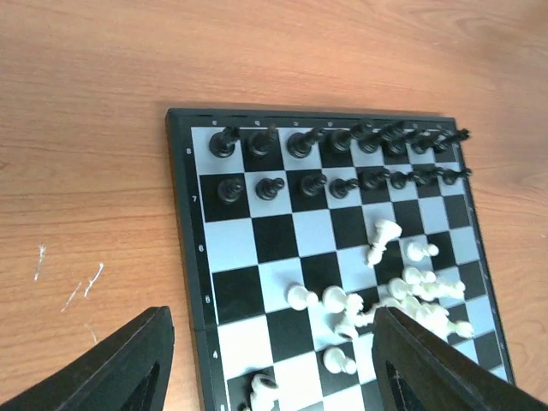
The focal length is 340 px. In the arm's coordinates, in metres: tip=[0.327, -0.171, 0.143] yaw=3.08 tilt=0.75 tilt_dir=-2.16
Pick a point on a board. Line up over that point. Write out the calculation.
Board: at (252, 247)
Spot straight below the gripper: (189, 299)
Error right in the image ≈ 0.040 m
Error up in the image ≈ 0.033 m
Image right, in the arm's axes = (cos(yaw), sin(yaw)) = (cos(3.08), sin(3.08)) = (-0.998, 0.062)
Image up, in the arm's axes = (-sin(yaw), cos(yaw)) = (-0.062, -0.998)
Move = error right * image right + error up * image up = 0.040 * (-0.998, 0.062) + 0.033 * (-0.062, -0.998) = (-0.042, -0.030) m
Target = tip + move = (0.327, -0.171) + (-0.042, -0.030) = (0.285, -0.201) m
Distance to move = sqrt((-0.042)^2 + (-0.030)^2) = 0.052 m
Already lined up (within 0.02 m)? 0.052 >= 0.02, so no
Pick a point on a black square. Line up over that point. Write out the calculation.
Black square: at (272, 231)
Spot straight below the gripper: (189, 299)
Error right in the image ≈ 0.054 m
Error up in the image ≈ 0.043 m
Image right, in the arm's axes = (cos(yaw), sin(yaw)) = (cos(3.08), sin(3.08)) = (-0.998, 0.062)
Image up, in the arm's axes = (-sin(yaw), cos(yaw)) = (-0.062, -0.998)
Move = error right * image right + error up * image up = 0.054 * (-0.998, 0.062) + 0.043 * (-0.062, -0.998) = (-0.057, -0.040) m
Target = tip + move = (0.327, -0.171) + (-0.057, -0.040) = (0.270, -0.211) m
Distance to move = sqrt((-0.057)^2 + (-0.040)^2) = 0.070 m
Already lined up (within 0.02 m)? 0.070 >= 0.02, so no
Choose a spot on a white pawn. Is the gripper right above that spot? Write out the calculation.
White pawn: at (337, 363)
Spot straight below the gripper: (189, 299)
Error right in the image ≈ 0.097 m
Error up in the image ≈ -0.044 m
Image right, in the arm's axes = (cos(yaw), sin(yaw)) = (cos(3.08), sin(3.08)) = (-0.998, 0.062)
Image up, in the arm's axes = (-sin(yaw), cos(yaw)) = (-0.062, -0.998)
Move = error right * image right + error up * image up = 0.097 * (-0.998, 0.062) + (-0.044) * (-0.062, -0.998) = (-0.094, 0.050) m
Target = tip + move = (0.327, -0.171) + (-0.094, 0.050) = (0.233, -0.121) m
Distance to move = sqrt((-0.094)^2 + 0.050^2) = 0.106 m
Lined up (within 0.02 m)? 0.106 >= 0.02, so no
